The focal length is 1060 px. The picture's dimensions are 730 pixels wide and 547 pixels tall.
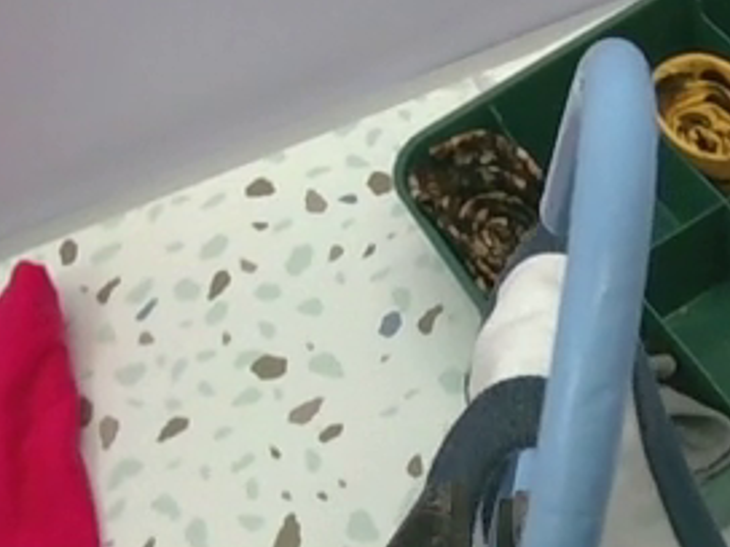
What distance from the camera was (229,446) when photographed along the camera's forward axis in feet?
1.87

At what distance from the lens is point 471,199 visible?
54.0 centimetres

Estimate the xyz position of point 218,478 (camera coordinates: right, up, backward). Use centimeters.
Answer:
(-7.6, -10.9, -56.1)

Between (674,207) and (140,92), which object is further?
(140,92)

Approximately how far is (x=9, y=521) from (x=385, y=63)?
1.142ft

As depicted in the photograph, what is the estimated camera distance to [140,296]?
25.55 inches

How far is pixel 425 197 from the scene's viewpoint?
51.2 centimetres

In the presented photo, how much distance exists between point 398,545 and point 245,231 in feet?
1.77

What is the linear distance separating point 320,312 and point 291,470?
0.10m

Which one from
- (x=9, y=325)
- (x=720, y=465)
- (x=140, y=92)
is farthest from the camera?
(x=140, y=92)

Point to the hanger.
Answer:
[581,323]

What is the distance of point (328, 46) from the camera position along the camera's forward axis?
66.4cm

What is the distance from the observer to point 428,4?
0.65m

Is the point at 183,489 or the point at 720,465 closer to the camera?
the point at 720,465

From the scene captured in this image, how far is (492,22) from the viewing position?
673mm

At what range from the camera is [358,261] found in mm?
611

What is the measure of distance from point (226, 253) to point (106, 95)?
118mm

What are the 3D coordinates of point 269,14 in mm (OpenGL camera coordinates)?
(-53, 148, -638)
